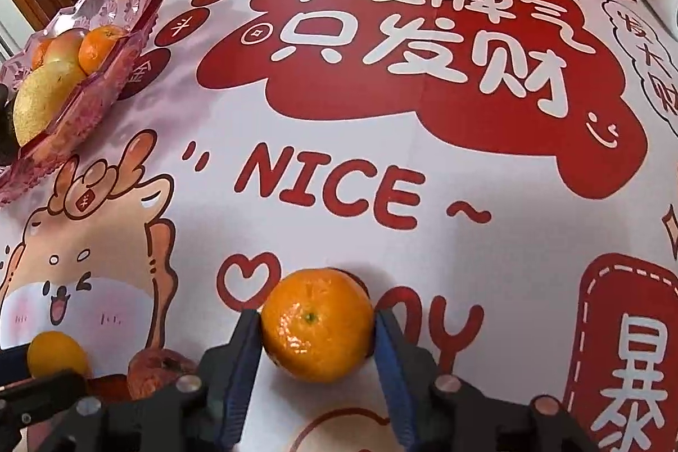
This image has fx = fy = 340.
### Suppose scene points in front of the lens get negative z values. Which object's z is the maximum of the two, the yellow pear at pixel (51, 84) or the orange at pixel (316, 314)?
the orange

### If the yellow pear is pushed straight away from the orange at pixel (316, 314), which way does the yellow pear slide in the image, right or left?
left

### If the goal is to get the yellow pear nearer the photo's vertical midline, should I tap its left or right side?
left

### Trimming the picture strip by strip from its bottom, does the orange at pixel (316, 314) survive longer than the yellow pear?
no

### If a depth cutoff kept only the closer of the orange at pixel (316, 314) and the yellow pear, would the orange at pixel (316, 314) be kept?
yes

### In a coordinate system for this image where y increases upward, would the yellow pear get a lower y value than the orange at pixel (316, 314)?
no

